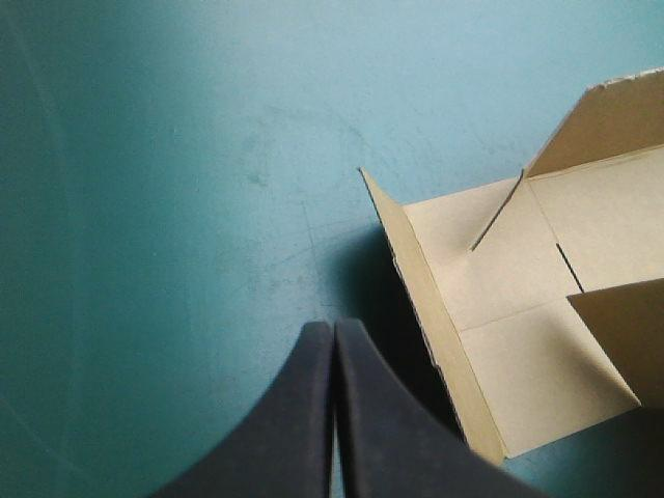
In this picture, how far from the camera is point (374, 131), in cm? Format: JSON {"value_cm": 41.2}
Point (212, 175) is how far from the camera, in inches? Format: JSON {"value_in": 14.8}
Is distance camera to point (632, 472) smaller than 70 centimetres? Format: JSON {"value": true}
